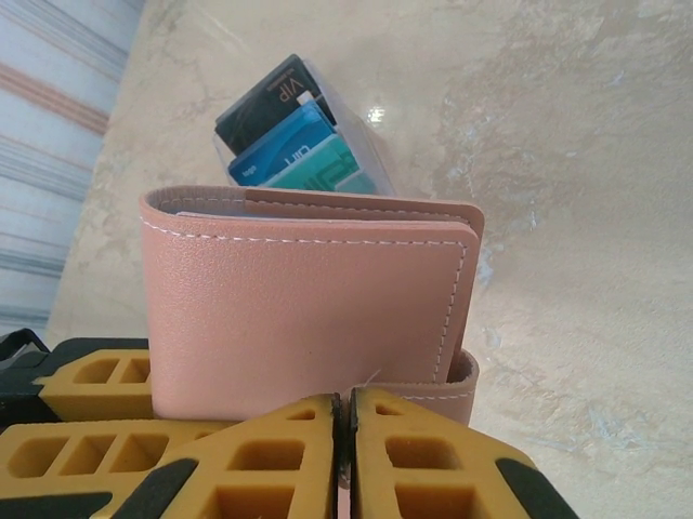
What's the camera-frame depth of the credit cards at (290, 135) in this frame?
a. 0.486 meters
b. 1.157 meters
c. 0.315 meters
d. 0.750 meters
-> c
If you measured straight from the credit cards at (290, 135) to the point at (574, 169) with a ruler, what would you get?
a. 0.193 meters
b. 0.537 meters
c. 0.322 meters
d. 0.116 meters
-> a
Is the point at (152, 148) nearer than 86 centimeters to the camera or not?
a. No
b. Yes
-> b
